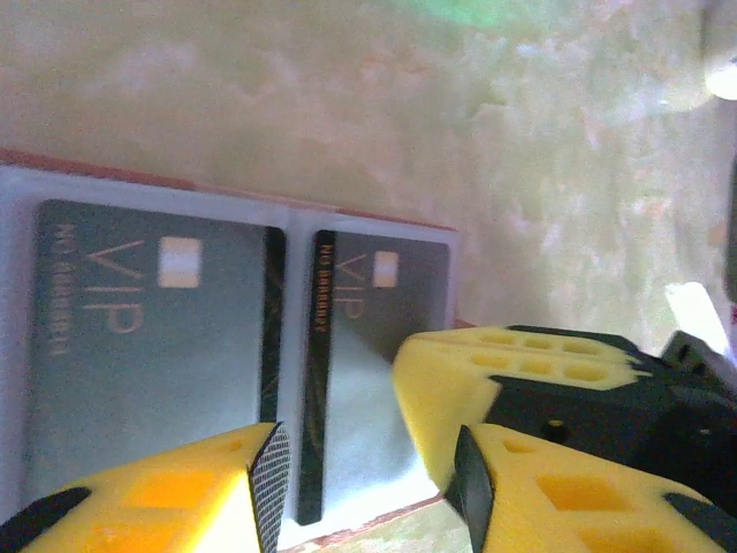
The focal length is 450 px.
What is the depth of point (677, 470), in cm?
9.7
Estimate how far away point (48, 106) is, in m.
0.09
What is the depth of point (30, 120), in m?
0.09
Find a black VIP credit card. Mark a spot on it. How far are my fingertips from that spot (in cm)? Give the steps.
Where the fingertips would meet: at (373, 417), depth ≈ 9.5 cm
Black VIP credit card: at (157, 322), depth ≈ 10.0 cm
Ahead = object depth − fingertip depth = 10.0 − 9.5 = 0.5 cm
Right of the fingertips ≈ -4.8 cm
Down from the fingertips ≈ -2.0 cm
Total distance = √(ahead² + right² + down²) = √(0.5² + (-4.8)² + (-2.0)²) = 5.2 cm
